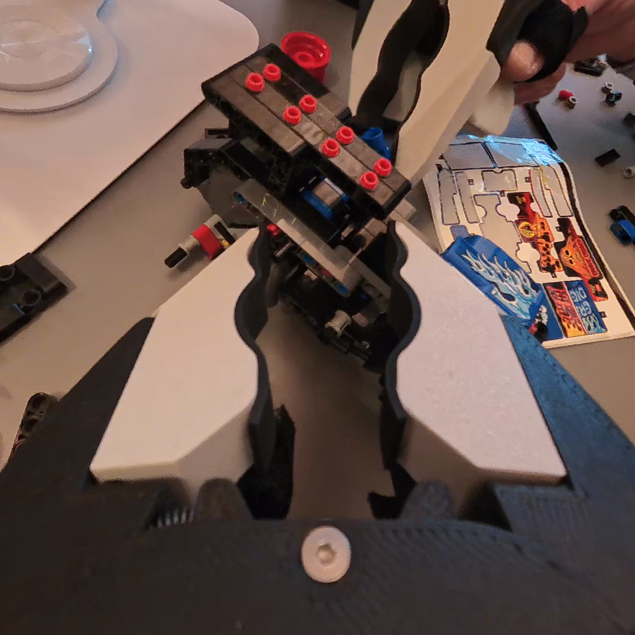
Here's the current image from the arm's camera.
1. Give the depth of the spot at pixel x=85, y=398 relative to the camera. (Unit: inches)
3.0 in
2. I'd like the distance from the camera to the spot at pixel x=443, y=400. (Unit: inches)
2.9 in
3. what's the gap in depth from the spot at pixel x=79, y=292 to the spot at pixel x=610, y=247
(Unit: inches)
2.6 in
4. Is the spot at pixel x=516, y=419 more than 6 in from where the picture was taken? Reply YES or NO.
NO
